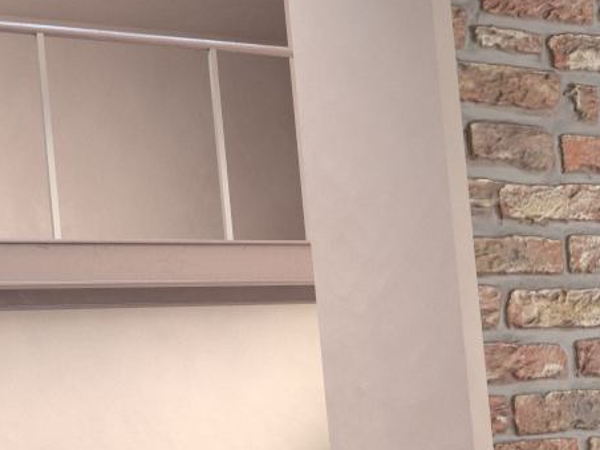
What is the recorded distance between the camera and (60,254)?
537 centimetres

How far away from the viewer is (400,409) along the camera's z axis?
185cm

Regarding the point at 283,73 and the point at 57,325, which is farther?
the point at 283,73

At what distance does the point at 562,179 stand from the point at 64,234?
6509 mm

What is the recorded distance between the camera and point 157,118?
340 inches

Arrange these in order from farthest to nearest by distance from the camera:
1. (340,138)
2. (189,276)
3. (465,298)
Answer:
1. (189,276)
2. (340,138)
3. (465,298)

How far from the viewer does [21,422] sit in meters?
5.81

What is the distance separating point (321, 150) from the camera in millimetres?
2058

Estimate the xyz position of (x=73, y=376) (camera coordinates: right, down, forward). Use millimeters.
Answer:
(-1144, 758, 6005)

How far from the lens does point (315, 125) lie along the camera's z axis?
208 centimetres

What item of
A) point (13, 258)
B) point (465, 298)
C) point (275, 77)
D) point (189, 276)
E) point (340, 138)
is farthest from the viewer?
point (275, 77)

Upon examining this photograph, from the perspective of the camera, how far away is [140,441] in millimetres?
6107

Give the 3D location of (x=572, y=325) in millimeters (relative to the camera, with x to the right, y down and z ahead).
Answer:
(410, 154, 1833)

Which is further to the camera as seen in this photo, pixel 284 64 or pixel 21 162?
pixel 284 64

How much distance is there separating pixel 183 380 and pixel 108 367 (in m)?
0.43

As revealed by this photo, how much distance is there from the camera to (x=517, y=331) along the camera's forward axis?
178 centimetres

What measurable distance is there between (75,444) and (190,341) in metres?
0.85

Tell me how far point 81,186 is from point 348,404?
6.48 meters

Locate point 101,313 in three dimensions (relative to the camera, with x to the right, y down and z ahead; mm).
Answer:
(-1019, 454, 6154)

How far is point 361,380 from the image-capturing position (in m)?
1.94

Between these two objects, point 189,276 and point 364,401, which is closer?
point 364,401

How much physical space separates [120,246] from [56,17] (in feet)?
10.8

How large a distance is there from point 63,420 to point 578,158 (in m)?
4.46
